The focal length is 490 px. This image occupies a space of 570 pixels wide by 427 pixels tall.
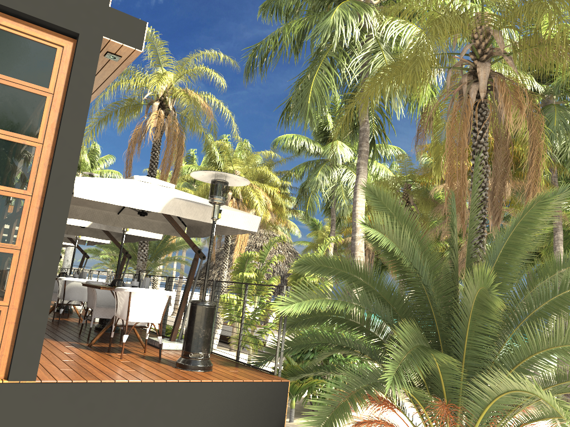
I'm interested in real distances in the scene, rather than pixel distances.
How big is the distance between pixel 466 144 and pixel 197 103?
1302cm

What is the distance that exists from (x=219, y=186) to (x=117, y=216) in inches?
114

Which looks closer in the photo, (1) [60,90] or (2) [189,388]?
(1) [60,90]

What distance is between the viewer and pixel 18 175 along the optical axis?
4047 millimetres

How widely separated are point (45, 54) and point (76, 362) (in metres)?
2.95

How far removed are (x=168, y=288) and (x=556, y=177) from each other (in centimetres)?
1758

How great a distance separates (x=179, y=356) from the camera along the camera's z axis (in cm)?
617

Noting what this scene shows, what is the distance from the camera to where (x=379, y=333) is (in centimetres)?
698

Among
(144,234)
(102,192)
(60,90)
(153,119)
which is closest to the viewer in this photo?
(60,90)

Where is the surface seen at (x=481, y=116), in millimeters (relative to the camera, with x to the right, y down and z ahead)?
(3602, -1606, 9036)

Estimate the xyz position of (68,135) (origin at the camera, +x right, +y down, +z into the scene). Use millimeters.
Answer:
(-1845, -582, 4210)

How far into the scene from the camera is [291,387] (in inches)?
430

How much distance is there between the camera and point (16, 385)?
3.83 m

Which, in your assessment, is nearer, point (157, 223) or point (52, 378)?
point (52, 378)

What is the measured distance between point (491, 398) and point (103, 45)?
213 inches

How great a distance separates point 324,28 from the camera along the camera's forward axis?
12524 millimetres

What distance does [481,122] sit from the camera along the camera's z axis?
29.4ft

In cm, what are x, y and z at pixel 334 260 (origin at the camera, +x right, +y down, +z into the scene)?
(70, 81, 706)

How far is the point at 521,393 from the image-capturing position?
16.9 ft

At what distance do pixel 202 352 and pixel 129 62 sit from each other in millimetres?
3088

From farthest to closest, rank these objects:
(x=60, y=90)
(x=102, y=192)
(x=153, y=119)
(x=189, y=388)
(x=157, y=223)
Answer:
(x=153, y=119), (x=157, y=223), (x=102, y=192), (x=189, y=388), (x=60, y=90)

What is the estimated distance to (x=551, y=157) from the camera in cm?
2032
